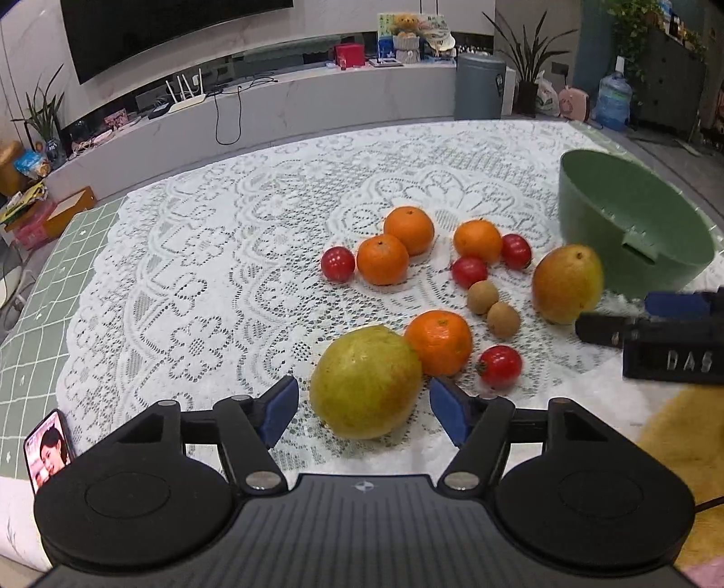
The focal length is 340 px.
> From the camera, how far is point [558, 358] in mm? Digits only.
234
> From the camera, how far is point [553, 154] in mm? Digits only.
467
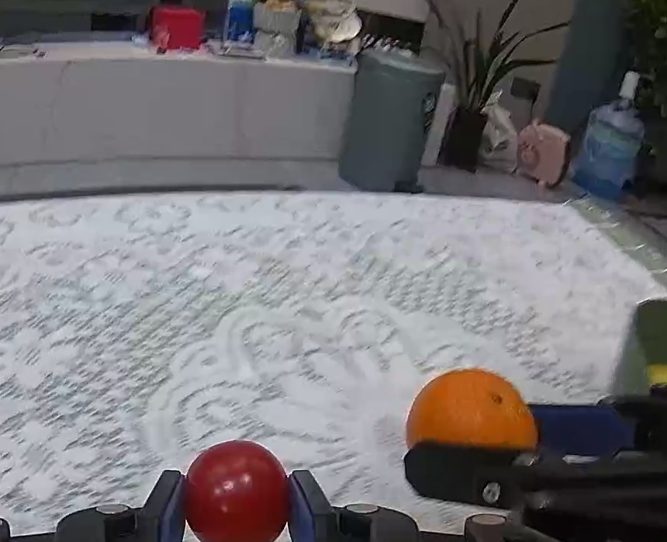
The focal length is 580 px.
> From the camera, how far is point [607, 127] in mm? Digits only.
2336
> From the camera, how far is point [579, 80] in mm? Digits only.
2495
